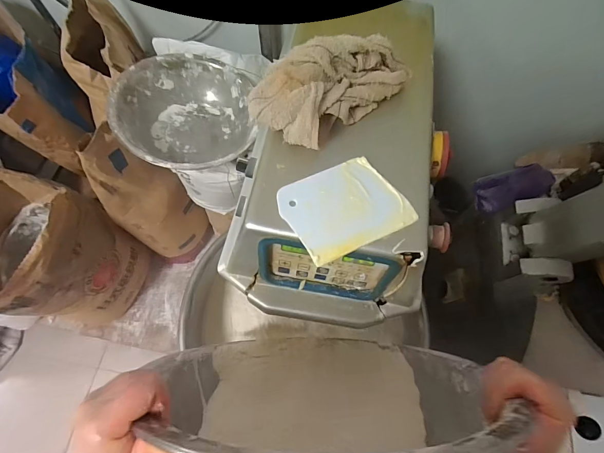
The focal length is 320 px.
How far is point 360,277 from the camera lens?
42.9 cm

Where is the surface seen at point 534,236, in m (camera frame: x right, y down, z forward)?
(0.412, 0.018, 0.571)

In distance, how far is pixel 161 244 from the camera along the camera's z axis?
1067 mm

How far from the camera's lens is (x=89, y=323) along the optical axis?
1.20 m

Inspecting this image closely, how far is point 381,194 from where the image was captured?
1.210ft

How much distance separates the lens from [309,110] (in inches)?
14.27

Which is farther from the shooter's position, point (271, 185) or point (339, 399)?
point (339, 399)

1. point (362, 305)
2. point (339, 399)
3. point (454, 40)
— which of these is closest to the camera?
point (362, 305)

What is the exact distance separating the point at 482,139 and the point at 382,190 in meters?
0.85

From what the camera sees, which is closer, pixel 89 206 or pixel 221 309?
pixel 221 309

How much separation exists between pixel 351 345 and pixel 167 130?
548 mm

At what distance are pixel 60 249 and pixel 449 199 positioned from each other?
1.18m

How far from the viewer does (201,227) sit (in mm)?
1179

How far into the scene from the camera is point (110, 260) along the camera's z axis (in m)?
0.93

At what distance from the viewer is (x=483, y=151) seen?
103.8cm

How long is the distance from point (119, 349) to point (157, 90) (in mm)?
1089

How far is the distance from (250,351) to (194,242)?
74.7 cm

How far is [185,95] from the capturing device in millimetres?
687

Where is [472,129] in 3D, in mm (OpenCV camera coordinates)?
(551, -313, 1043)

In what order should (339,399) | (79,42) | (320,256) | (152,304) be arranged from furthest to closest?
(152,304) → (79,42) → (339,399) → (320,256)

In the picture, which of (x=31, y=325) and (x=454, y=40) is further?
(x=31, y=325)

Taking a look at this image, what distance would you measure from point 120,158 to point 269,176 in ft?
1.56

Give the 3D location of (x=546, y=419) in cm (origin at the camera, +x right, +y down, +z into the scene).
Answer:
(21.5, 16.9, 28.3)
